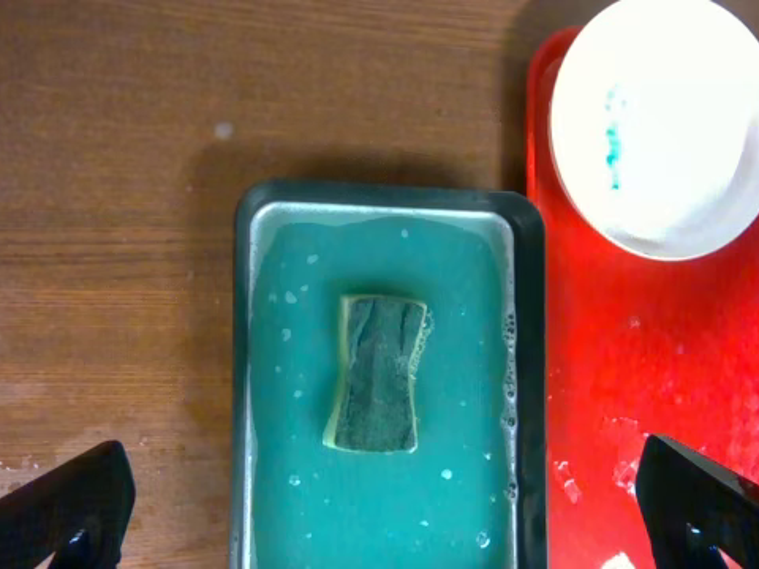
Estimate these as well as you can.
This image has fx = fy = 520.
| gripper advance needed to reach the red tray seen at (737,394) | 24.3 cm |
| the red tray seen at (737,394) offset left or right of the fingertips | 26.6 cm right |
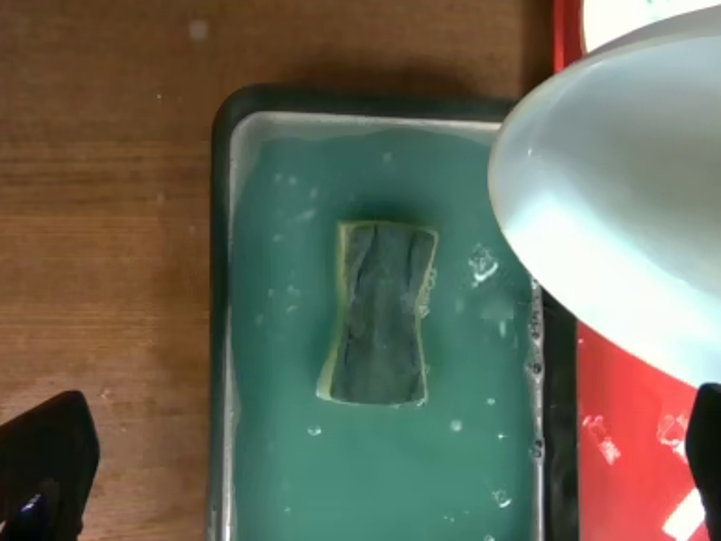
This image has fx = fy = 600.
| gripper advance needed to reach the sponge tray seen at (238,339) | 17.9 cm |
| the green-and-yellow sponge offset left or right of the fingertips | 1.1 cm left |
